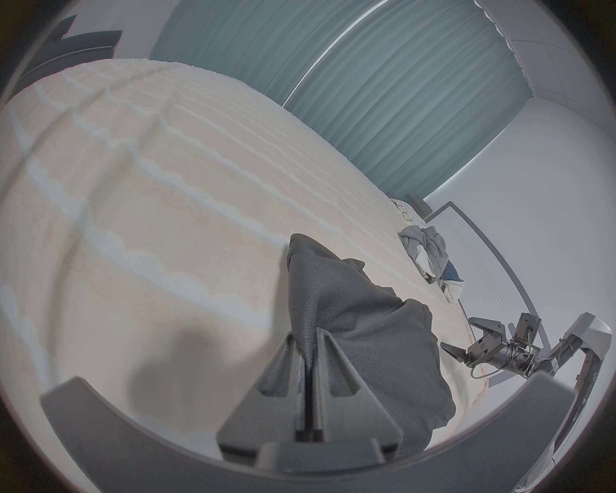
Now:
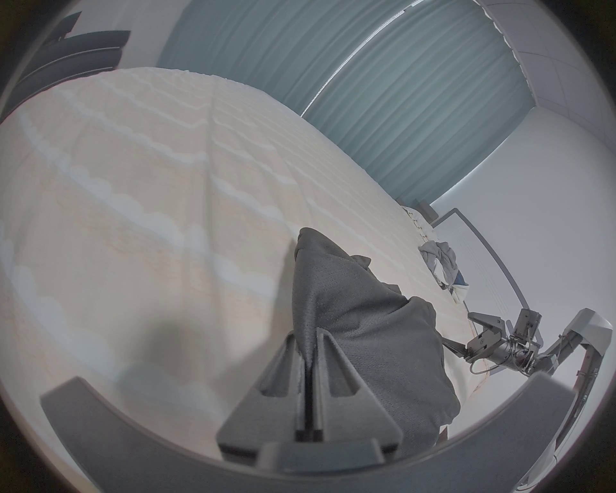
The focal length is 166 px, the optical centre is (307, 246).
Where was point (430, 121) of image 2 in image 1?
[420, 109]
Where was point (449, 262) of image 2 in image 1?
[437, 249]
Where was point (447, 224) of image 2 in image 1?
[441, 218]
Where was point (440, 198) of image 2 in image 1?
[434, 192]
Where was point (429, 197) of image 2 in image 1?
[422, 192]
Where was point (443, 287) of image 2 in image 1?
[429, 280]
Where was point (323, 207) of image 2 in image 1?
[196, 139]
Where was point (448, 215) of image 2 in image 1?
[443, 209]
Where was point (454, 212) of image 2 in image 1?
[449, 205]
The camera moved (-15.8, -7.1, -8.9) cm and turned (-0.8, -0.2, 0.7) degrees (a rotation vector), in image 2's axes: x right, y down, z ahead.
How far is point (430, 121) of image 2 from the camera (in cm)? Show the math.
Same point in image 1: (420, 109)
Lens distortion: too large to triangulate
Estimated depth ≈ 106.6 cm
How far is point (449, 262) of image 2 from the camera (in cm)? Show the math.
Same point in image 1: (437, 249)
Lens distortion: too large to triangulate
Estimated depth ≈ 59.8 cm
